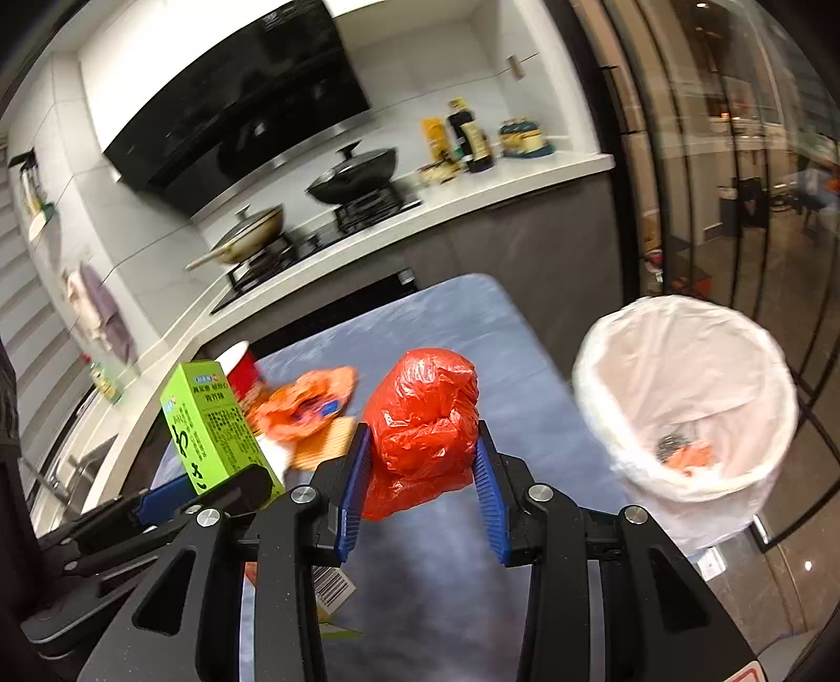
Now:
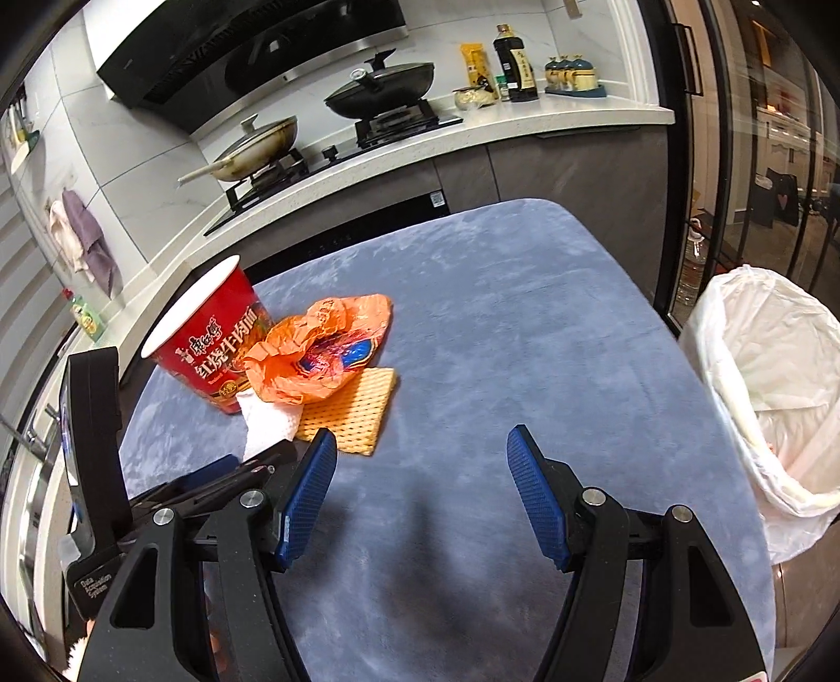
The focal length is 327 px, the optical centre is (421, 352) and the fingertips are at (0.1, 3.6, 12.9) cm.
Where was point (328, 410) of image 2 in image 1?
[312, 446]
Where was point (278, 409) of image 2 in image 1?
[279, 445]
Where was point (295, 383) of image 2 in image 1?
[290, 428]
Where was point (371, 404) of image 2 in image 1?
[340, 441]
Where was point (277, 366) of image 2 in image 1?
[277, 418]
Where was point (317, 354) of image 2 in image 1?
[304, 410]
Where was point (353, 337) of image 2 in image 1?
[328, 398]
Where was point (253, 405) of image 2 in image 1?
[263, 444]
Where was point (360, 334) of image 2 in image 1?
[334, 396]
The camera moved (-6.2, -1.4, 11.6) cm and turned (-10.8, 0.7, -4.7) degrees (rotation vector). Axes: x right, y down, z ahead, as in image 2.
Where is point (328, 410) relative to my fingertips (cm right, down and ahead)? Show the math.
Same point in image 1: (312, 446)
Lens distortion: too large to triangulate
Estimated depth ≈ 23.4 cm
Right of the camera ≈ -6.9 cm
Down from the camera ≈ 4.3 cm
From the fingertips = (right, down, depth) − fingertips = (-6.9, 4.3, 23.4) − (0.1, 3.6, 12.9) = (-7.0, 0.7, 10.5) cm
If I closed now, would that point be between the fingertips? no
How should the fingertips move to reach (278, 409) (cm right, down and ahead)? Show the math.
Same point in image 1: (279, 445)
Lens distortion: too large to triangulate
Estimated depth ≈ 22.0 cm
Right of the camera ≈ -10.5 cm
Down from the camera ≈ 4.1 cm
From the fingertips = (right, down, depth) − fingertips = (-10.5, 4.1, 22.0) − (0.1, 3.6, 12.9) = (-10.6, 0.5, 9.1) cm
If I closed now, would that point be between the fingertips? no
